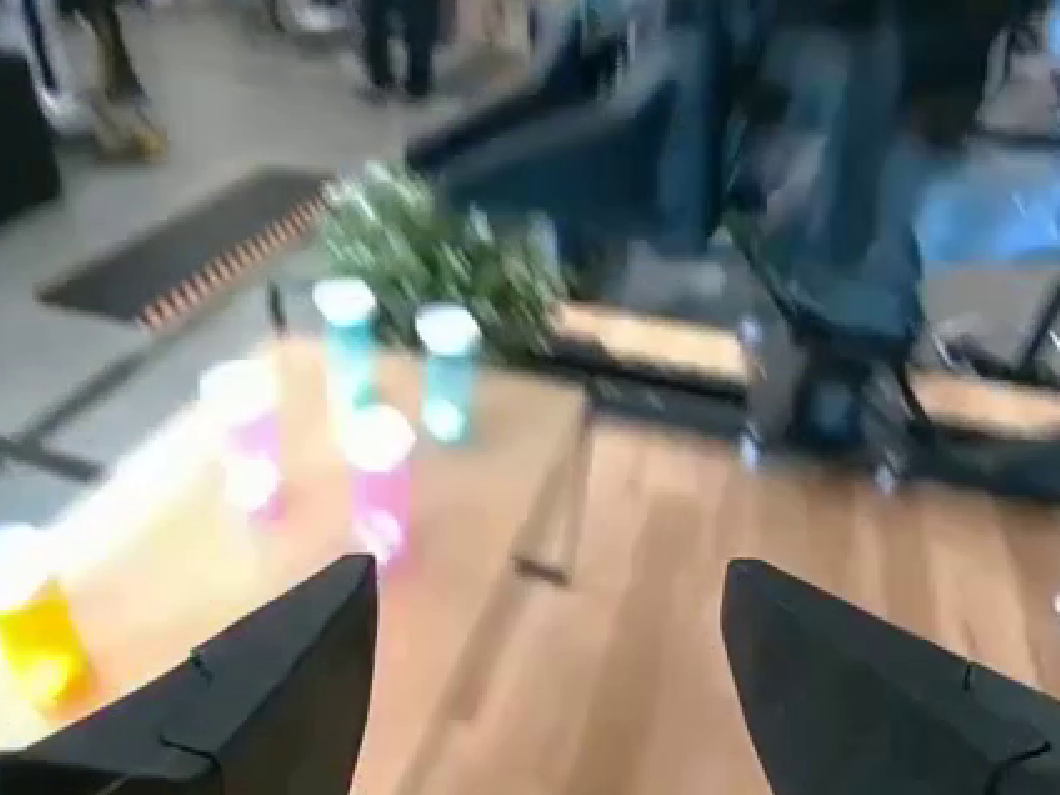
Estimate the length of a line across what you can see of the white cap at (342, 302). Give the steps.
Physical size ≈ 3.1 cm
Edge pixels: (313, 302), (376, 302)
Size in the image = 376 − 313 = 63 px
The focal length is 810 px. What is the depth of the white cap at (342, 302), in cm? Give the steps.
Depth = focal length × physical size ÷ size in the image = 810 × 3.1 ÷ 63 = 39.9 cm
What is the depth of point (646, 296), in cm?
252.5
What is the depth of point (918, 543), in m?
0.582
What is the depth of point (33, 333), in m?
2.457
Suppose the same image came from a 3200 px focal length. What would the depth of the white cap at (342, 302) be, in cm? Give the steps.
Depth = focal length × physical size ÷ size in the image = 3200 × 3.1 ÷ 63 = 157.5 cm
